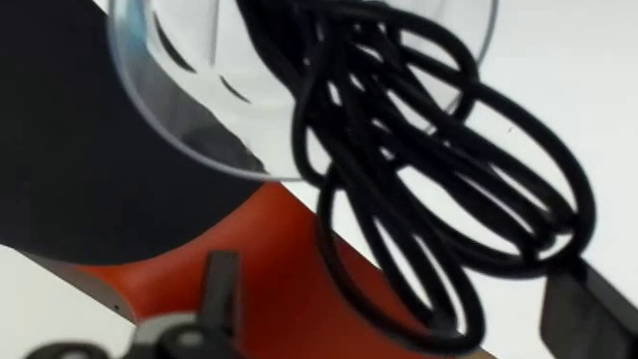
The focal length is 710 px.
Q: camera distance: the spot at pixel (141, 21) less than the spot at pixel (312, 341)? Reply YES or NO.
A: YES
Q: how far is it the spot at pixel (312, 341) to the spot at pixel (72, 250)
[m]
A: approx. 0.322 m
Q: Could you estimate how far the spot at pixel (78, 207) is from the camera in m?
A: approx. 0.783 m
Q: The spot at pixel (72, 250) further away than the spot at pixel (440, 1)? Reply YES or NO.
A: YES
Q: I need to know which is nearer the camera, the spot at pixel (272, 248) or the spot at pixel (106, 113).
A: the spot at pixel (106, 113)
